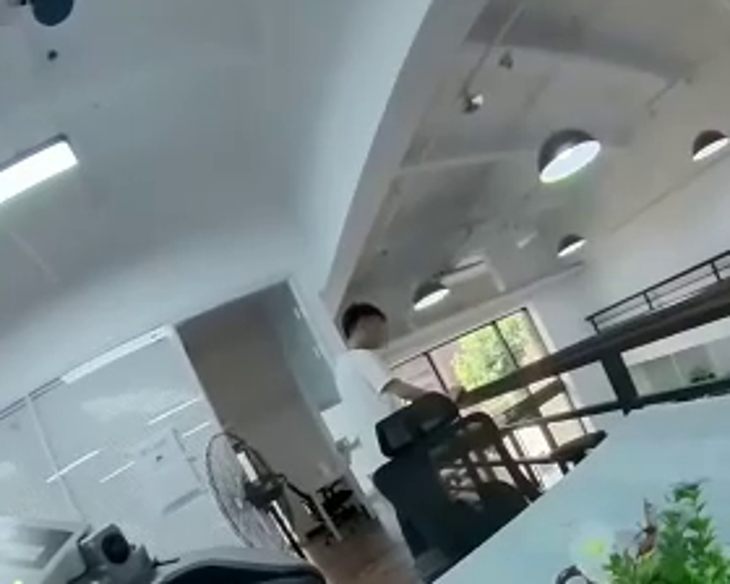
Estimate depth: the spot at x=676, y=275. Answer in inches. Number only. 222.4
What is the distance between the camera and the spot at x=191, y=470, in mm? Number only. 2526
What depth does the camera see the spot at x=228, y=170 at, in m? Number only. 3.521
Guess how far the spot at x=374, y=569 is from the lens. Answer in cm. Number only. 296.0
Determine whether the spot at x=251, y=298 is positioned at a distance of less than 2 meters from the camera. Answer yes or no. No
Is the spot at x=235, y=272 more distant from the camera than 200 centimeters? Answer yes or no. Yes
